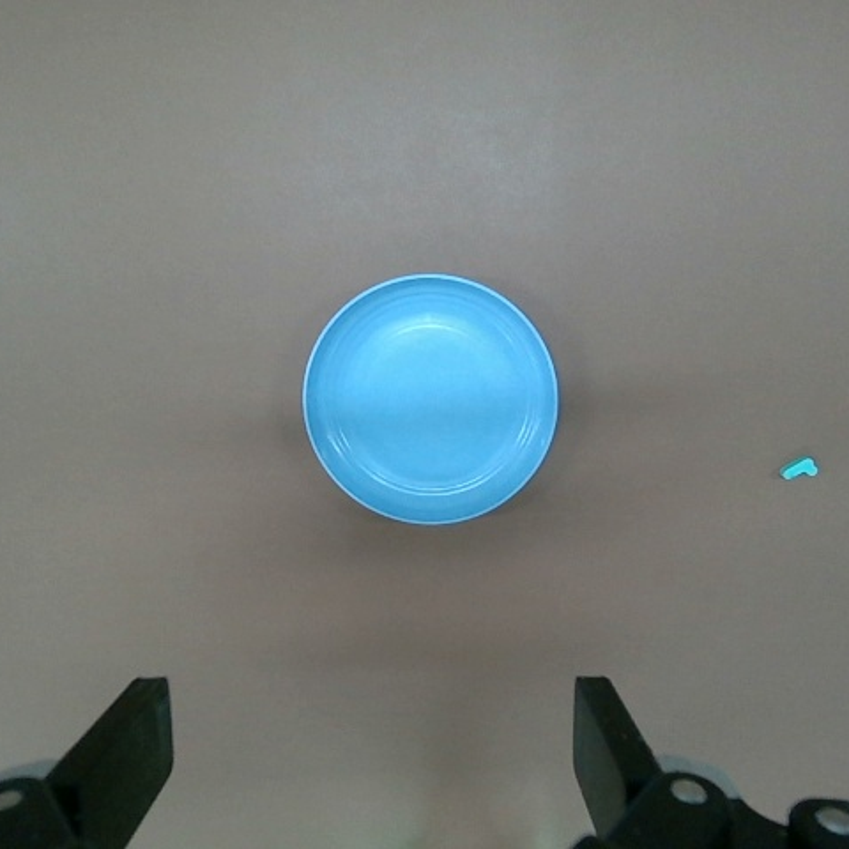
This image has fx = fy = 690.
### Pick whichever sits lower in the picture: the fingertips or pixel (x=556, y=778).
pixel (x=556, y=778)

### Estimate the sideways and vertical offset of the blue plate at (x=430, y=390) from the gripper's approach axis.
2.0 cm right, then 6.2 cm up

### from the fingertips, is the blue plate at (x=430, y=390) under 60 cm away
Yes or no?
yes

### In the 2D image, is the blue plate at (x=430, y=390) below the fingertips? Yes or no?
no

